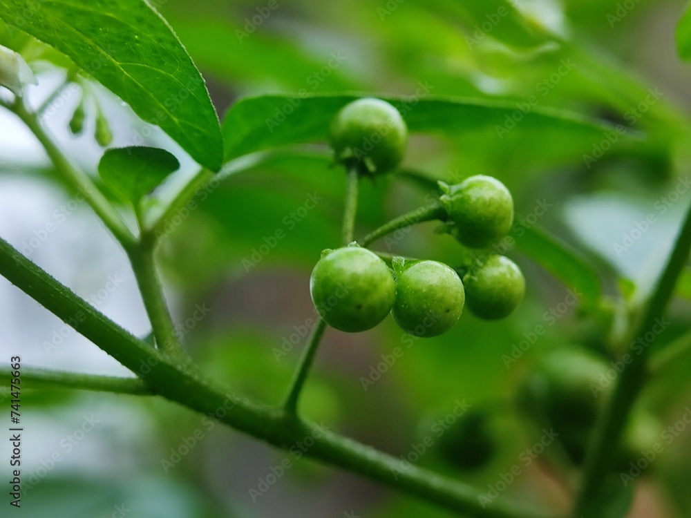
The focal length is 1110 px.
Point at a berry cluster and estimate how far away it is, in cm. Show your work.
Pixel: (414, 281)
Edges: (349, 103), (451, 327)
Apparent size = √((451 − 349)² + (327 − 103)²) = 246 px
Physical size ≈ 2.1 cm
Depth = focal length × physical size / apparent size = 1110 × 2.1 / 246 = 9.5 cm
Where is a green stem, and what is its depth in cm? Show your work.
Pixel: (77, 180)
Edges: (15, 103), (133, 246)
Apparent size = √((133 − 15)² + (246 − 103)²) = 185 px
Physical size ≈ 1.7 cm
Depth = focal length × physical size / apparent size = 1110 × 1.7 / 185 = 10.2 cm
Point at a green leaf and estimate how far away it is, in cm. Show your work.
Pixel: (416, 113)
Edges: (225, 119), (623, 138)
Apparent size = √((623 − 225)² + (138 − 119)²) = 398 px
Physical size ≈ 3.8 cm
Depth = focal length × physical size / apparent size = 1110 × 3.8 / 398 = 10.6 cm
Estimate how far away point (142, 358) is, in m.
0.093
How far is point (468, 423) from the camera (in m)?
0.141
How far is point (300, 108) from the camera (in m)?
0.104
